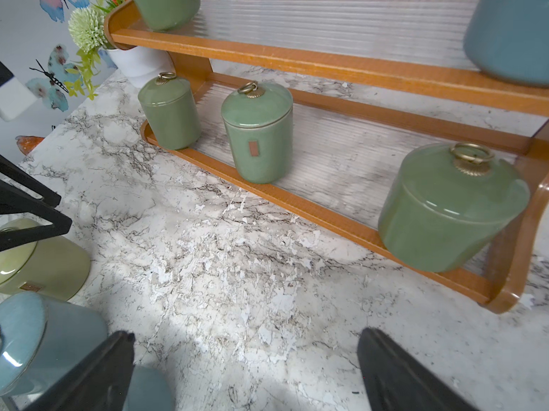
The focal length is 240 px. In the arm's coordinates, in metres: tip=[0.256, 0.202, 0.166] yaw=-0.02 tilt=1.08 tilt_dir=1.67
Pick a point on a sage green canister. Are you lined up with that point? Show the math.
Sage green canister: at (458, 193)
Spot straight below the gripper: (284, 371)
Gap right in the picture ≈ 0.135 m
Gap up in the picture ≈ 0.091 m
Picture right, in the arm's axes = (cos(yaw), sin(yaw)) = (cos(-0.02), sin(-0.02)) = (1.000, -0.020)
Picture up, in the arm's axes = (-sin(yaw), cos(yaw)) = (0.020, 1.000)
Move = gap right · picture right + gap up · picture up = 0.135 · (1.000, -0.020) + 0.091 · (0.020, 1.000) = (0.137, 0.088) m
Goal = tip + move = (0.256, 0.202) + (0.137, 0.088) = (0.393, 0.290) m
Distance to move = √(0.137² + 0.088²) = 0.163 m
Lined up (within 0.02 m)? 0.163 ≥ 0.02, so no
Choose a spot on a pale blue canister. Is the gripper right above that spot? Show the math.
Pale blue canister: at (39, 333)
Spot straight below the gripper: (284, 371)
Gap right in the picture ≈ -0.202 m
Gap up in the picture ≈ 0.023 m
Picture right, in the arm's axes = (cos(yaw), sin(yaw)) = (cos(-0.02), sin(-0.02)) = (1.000, -0.020)
Picture up, in the arm's axes = (-sin(yaw), cos(yaw)) = (0.020, 1.000)
Move = gap right · picture right + gap up · picture up = -0.202 · (1.000, -0.020) + 0.023 · (0.020, 1.000) = (-0.202, 0.027) m
Goal = tip + move = (0.256, 0.202) + (-0.202, 0.027) = (0.054, 0.229) m
Distance to move = √((-0.202)² + 0.027²) = 0.204 m
Lined up (within 0.02 m)? 0.204 ≥ 0.02, so no
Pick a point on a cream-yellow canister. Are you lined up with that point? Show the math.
Cream-yellow canister: at (46, 266)
Spot straight below the gripper: (284, 371)
Gap right in the picture ≈ -0.262 m
Gap up in the picture ≈ 0.095 m
Picture right, in the arm's axes = (cos(yaw), sin(yaw)) = (cos(-0.02), sin(-0.02)) = (1.000, -0.020)
Picture up, in the arm's axes = (-sin(yaw), cos(yaw)) = (0.020, 1.000)
Move = gap right · picture right + gap up · picture up = -0.262 · (1.000, -0.020) + 0.095 · (0.020, 1.000) = (-0.260, 0.100) m
Goal = tip + move = (0.256, 0.202) + (-0.260, 0.100) = (-0.004, 0.302) m
Distance to move = √((-0.260)² + 0.100²) = 0.279 m
Lined up (within 0.02 m)? 0.279 ≥ 0.02, so no
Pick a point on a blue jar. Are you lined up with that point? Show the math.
Blue jar: at (523, 37)
Spot straight below the gripper: (284, 371)
Gap right in the picture ≈ 0.140 m
Gap up in the picture ≈ 0.119 m
Picture right, in the arm's axes = (cos(yaw), sin(yaw)) = (cos(-0.02), sin(-0.02)) = (1.000, -0.020)
Picture up, in the arm's axes = (-sin(yaw), cos(yaw)) = (0.020, 1.000)
Move = gap right · picture right + gap up · picture up = 0.140 · (1.000, -0.020) + 0.119 · (0.020, 1.000) = (0.142, 0.116) m
Goal = tip + move = (0.256, 0.202) + (0.142, 0.116) = (0.398, 0.318) m
Distance to move = √(0.142² + 0.116²) = 0.183 m
Lined up (within 0.02 m)? 0.183 ≥ 0.02, so no
